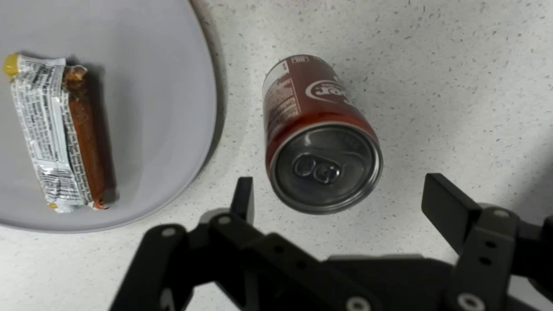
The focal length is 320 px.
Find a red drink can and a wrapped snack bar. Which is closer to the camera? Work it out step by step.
Red drink can: pixel (308, 101), depth ≈ 15.2 cm
Wrapped snack bar: pixel (52, 138), depth ≈ 20.9 cm
Depths: 15.2 < 20.9
Closer: red drink can
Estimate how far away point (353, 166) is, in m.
0.148
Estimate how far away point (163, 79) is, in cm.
22.0
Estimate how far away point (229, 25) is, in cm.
20.8
